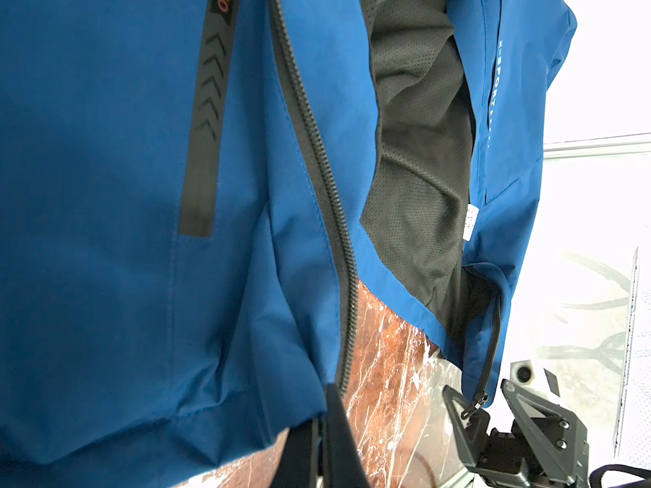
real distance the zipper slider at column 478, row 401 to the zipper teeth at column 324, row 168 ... 34.4cm
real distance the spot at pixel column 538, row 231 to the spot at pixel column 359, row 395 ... 71.8cm
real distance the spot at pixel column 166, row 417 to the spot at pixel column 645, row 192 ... 93.2cm
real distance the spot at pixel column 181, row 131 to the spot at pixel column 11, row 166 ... 4.3cm
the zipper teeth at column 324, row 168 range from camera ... 10.3cm
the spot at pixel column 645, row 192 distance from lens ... 61.1cm
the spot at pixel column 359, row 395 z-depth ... 23.5cm
